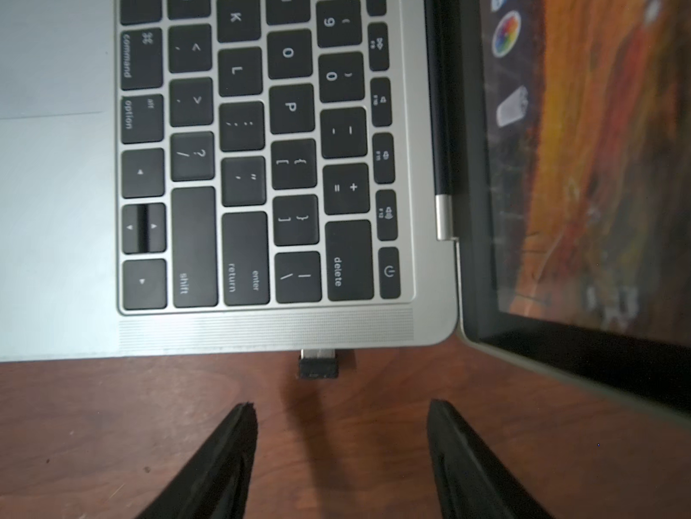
Relative to the camera, the surface at (x=163, y=52) sits at a depth of 107mm.
The camera is separated from the wireless mouse receiver @ (x=319, y=365) by 108mm.
By my estimate, the surface at (x=435, y=403) is 98mm from the camera.
By my estimate, the surface at (x=426, y=498) is 113mm from the camera.
From where the picture was taken, the surface at (x=492, y=475) is about 67mm away.
The estimated depth of the surface at (x=176, y=427) from the camera is 115mm.
Relative to the camera, the surface at (x=250, y=120) sits at a depth of 107mm.
